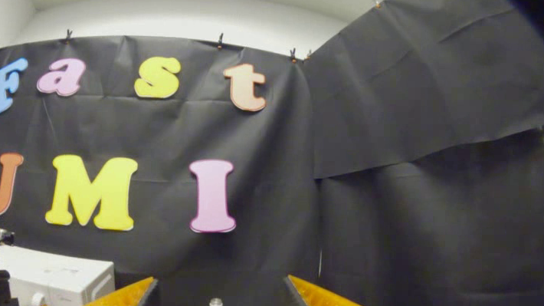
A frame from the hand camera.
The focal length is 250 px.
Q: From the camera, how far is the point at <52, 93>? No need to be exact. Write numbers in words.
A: Seventy-two centimetres.
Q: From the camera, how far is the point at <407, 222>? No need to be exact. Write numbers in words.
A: Sixty-four centimetres.
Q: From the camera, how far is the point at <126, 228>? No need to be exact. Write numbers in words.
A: Seventy-one centimetres.
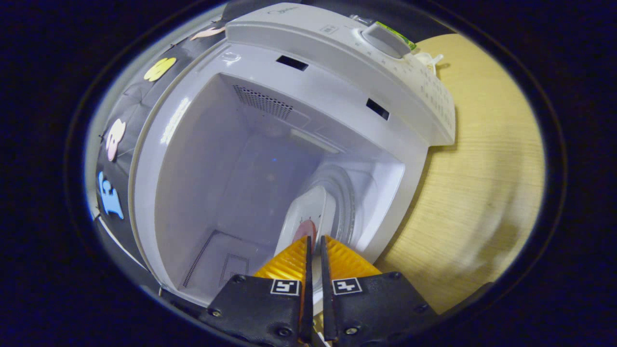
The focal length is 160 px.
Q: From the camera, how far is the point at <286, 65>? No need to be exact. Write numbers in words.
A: Eight centimetres.
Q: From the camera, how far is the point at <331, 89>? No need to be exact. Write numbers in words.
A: Ten centimetres.
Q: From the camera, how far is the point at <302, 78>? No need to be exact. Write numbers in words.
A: Nine centimetres.
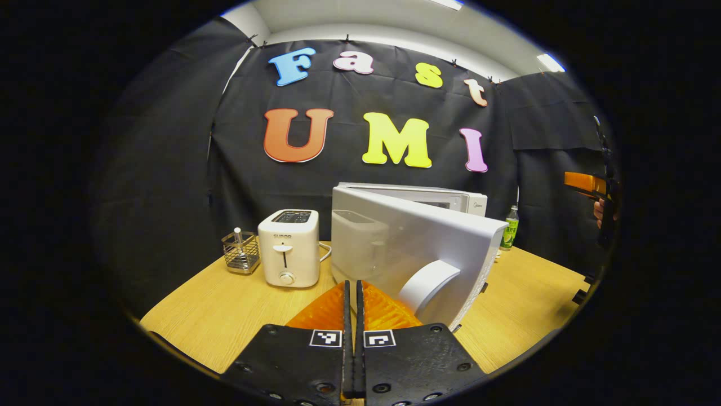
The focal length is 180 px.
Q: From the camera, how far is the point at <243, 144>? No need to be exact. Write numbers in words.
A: Sixty-seven centimetres.
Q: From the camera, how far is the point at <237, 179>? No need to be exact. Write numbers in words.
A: Sixty-eight centimetres.
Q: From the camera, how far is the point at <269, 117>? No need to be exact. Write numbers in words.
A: Sixty-eight centimetres.
